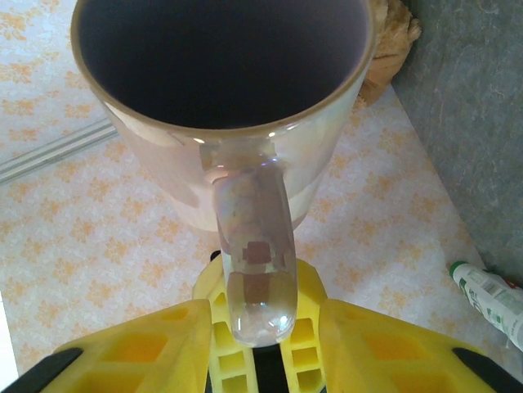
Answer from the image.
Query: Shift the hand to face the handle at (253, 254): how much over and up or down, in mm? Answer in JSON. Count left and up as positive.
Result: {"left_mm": 3, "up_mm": 25}
